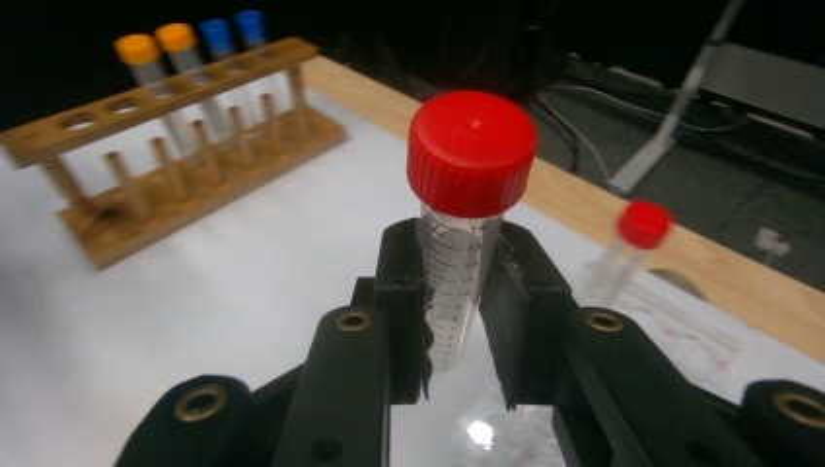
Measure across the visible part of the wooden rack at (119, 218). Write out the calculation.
Actual size ~ 22.4 cm
Edge pixels: (64, 196), (317, 112)
Apparent size = sqrt((317 - 64)**2 + (196 - 112)**2) = 267 px
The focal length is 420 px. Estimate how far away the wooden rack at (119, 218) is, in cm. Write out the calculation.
Distance = focal length * actual size / apparent size = 420 * 22.4 / 267 = 35.2 cm
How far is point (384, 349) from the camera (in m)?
0.064
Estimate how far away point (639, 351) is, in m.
0.063
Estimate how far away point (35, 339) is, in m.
0.266
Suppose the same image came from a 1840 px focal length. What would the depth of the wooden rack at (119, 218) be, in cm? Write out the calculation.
Distance = focal length * actual size / apparent size = 1840 * 22.4 / 267 = 154.4 cm
